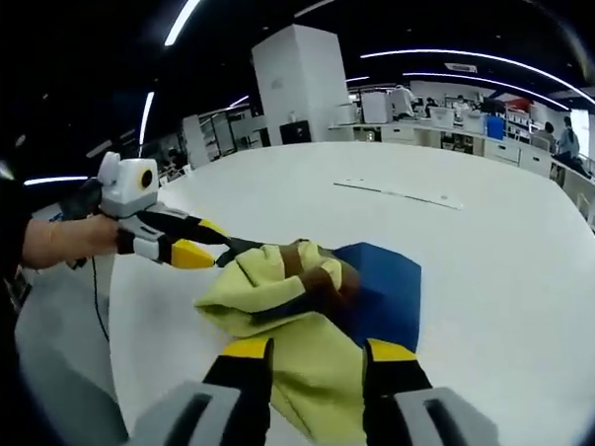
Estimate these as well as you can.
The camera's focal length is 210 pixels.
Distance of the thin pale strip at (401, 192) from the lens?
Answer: 38.3 centimetres
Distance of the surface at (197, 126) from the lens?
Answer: 548.3 centimetres
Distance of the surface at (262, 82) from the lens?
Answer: 275.2 centimetres
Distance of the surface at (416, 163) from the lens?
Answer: 55.3 centimetres
